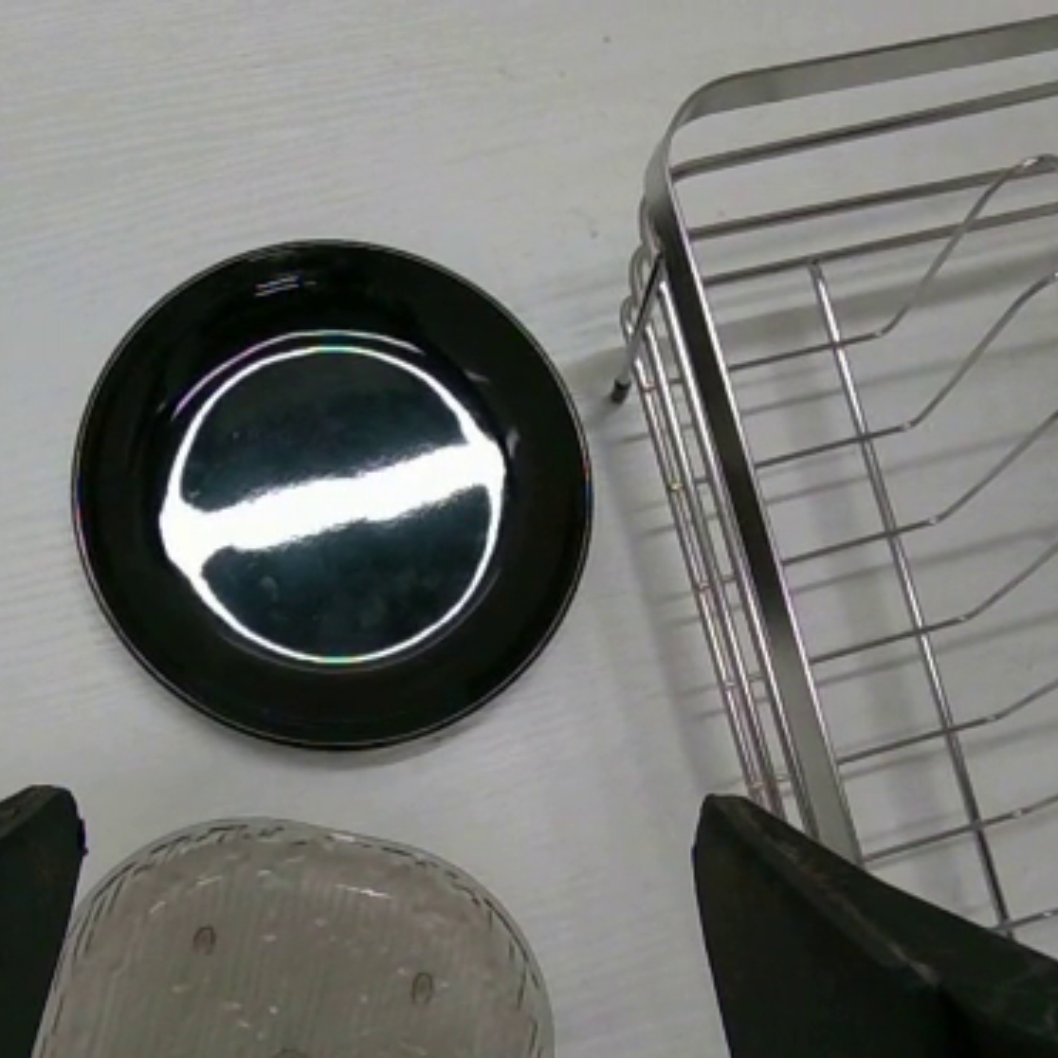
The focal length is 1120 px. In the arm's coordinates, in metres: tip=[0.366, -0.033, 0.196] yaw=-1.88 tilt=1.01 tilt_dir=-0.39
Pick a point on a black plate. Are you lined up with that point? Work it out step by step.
Black plate: at (337, 496)
Where the gripper would land, going straight down: (327, 823)
Offset right in the picture ≈ 0.002 m
Offset up in the picture ≈ 0.096 m
Picture right, in the arm's axes = (cos(yaw), sin(yaw)) = (cos(-1.88), sin(-1.88)) = (-0.304, -0.953)
Picture up, in the arm's axes = (-sin(yaw), cos(yaw)) = (0.953, -0.304)
Move = offset right × picture right + offset up × picture up = 0.002 × (-0.304, -0.953) + 0.096 × (0.953, -0.304) = (0.091, -0.031) m
Target = tip + move = (0.366, -0.033) + (0.091, -0.031) = (0.457, -0.064) m
Distance to move = √(0.091² + (-0.031)²) = 0.096 m
Lined up (within 0.02 m)? 0.096 ≥ 0.02, so no
